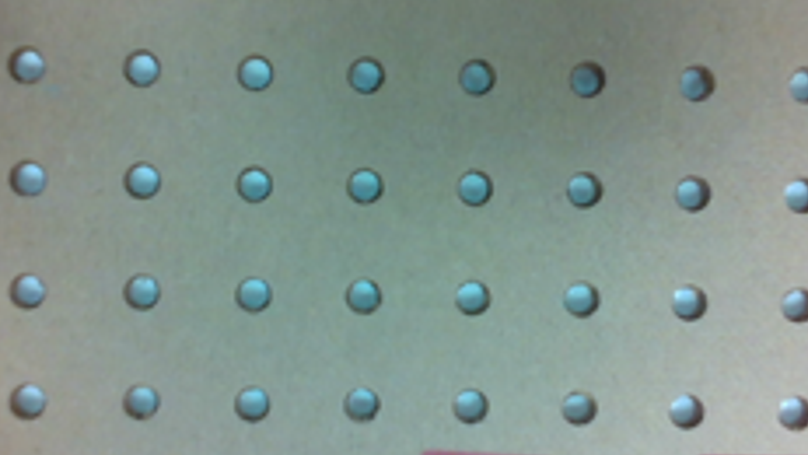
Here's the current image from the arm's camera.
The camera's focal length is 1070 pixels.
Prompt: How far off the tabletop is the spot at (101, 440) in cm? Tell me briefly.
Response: Its height is 0.0 cm.

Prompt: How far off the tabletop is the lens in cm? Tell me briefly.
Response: It's 24.7 cm up.

